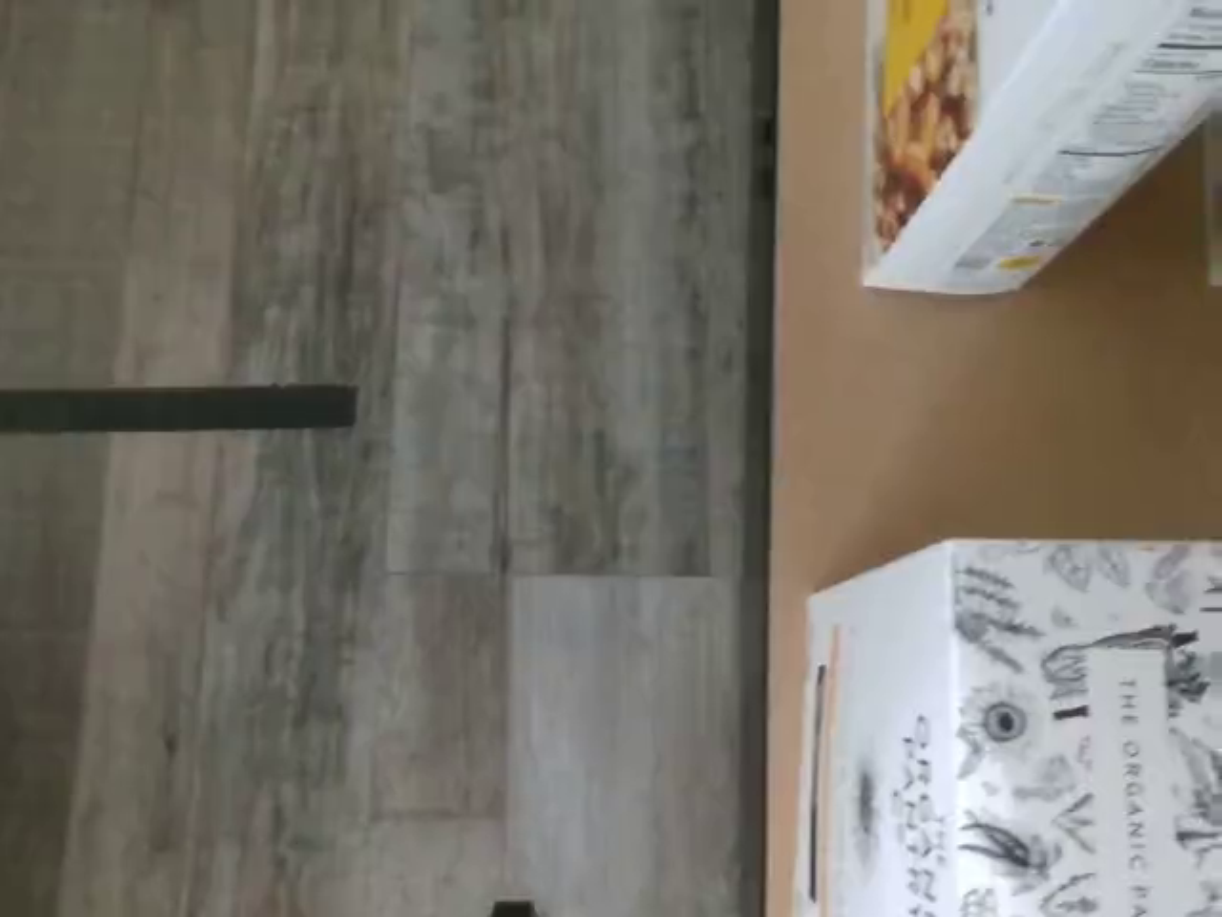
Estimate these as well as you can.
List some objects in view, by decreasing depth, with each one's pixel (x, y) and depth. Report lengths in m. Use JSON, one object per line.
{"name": "white yellow food box", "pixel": [999, 130], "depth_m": 0.299}
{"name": "white patterned box", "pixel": [993, 728], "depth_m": 0.221}

